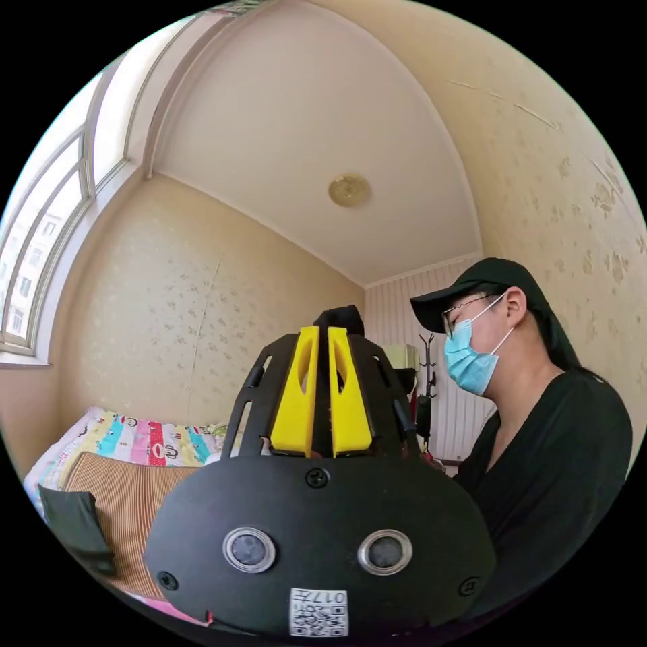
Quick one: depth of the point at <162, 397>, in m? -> 1.30m
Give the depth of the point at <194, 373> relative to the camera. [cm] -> 157cm
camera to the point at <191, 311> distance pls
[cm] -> 163cm
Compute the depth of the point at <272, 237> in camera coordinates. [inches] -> 99in
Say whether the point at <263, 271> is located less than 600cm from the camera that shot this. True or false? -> True
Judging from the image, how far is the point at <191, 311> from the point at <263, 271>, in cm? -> 105cm
